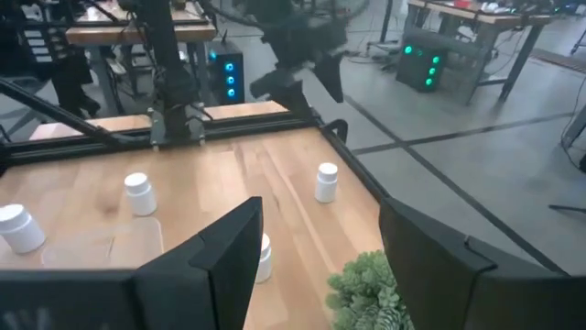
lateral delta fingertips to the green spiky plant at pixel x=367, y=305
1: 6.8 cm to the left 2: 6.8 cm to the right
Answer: 2
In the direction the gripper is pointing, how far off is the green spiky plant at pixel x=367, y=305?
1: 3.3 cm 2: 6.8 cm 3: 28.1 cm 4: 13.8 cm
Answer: 4
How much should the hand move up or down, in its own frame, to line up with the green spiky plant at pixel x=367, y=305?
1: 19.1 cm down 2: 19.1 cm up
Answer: 1
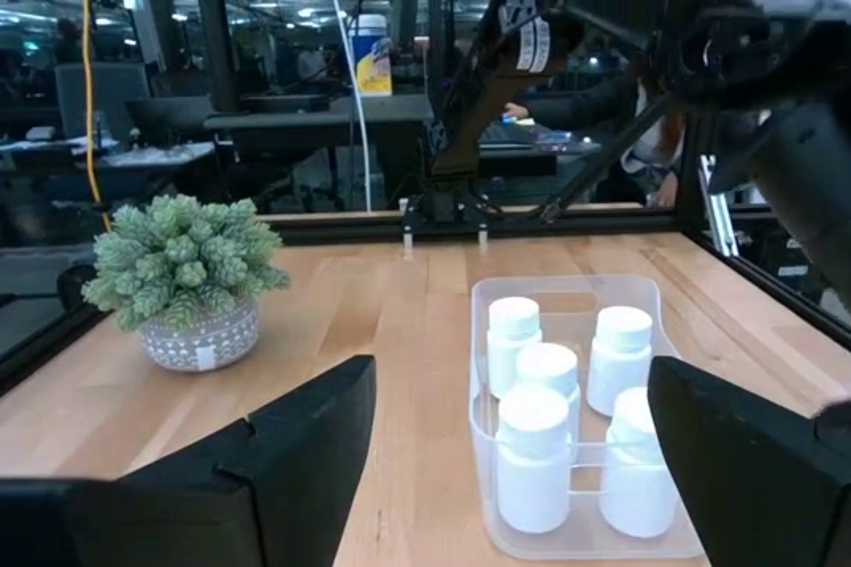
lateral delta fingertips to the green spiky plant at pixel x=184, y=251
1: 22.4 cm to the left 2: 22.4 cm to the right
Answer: 1
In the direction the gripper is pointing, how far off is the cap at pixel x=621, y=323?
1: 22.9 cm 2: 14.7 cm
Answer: 1
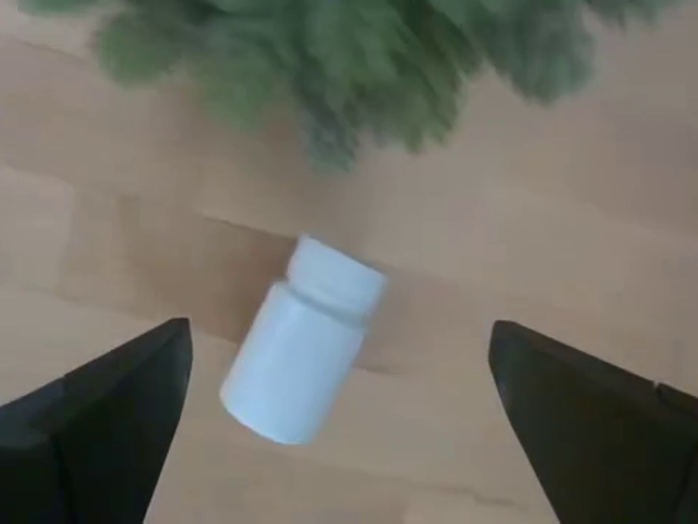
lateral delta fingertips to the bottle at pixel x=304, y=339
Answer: 0.7 cm to the left
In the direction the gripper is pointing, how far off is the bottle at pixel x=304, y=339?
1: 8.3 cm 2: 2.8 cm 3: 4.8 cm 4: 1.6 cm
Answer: 3
